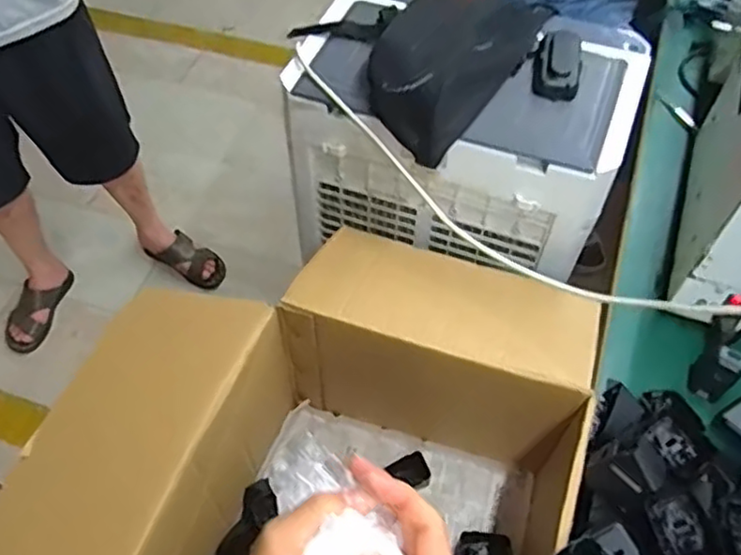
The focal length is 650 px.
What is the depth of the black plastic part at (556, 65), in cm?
82.9
